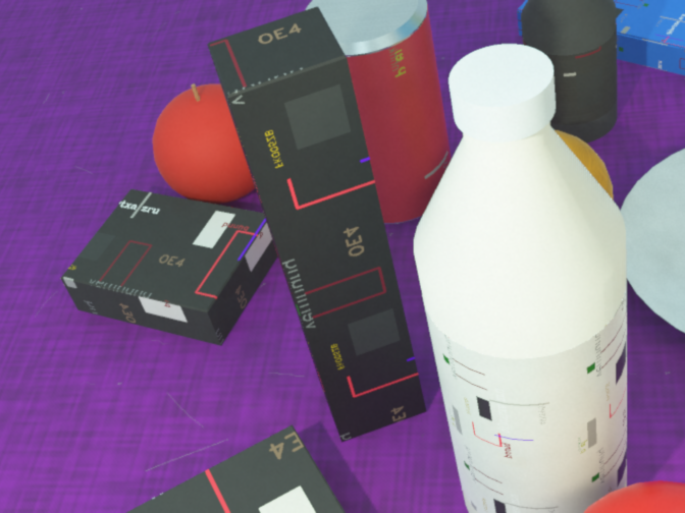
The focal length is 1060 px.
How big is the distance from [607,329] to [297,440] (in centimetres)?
16.8

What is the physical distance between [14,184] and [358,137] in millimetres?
376

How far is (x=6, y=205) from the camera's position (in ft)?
2.207

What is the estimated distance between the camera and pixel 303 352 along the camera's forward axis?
53.9cm

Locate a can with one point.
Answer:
[394, 98]

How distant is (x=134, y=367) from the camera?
1.816 ft

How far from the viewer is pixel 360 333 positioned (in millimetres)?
449

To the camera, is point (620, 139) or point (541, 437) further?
point (620, 139)

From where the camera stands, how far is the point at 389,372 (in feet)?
1.546

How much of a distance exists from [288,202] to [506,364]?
10.1 cm

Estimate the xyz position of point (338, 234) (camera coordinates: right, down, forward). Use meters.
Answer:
(-0.001, -0.008, 0.408)

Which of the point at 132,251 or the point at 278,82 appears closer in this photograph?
the point at 278,82

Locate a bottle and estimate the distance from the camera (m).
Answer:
[525,298], 0.328 m

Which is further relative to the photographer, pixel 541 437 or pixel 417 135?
pixel 417 135

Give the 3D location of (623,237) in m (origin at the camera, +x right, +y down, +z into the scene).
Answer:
(0.090, -0.006, 0.343)

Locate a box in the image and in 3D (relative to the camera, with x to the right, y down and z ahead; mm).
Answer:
(173, 265), at (-90, 5, 561)

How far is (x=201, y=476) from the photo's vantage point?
0.463m

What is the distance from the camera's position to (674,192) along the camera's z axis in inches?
21.59

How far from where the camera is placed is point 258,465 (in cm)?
46.1

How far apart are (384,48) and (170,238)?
161 mm
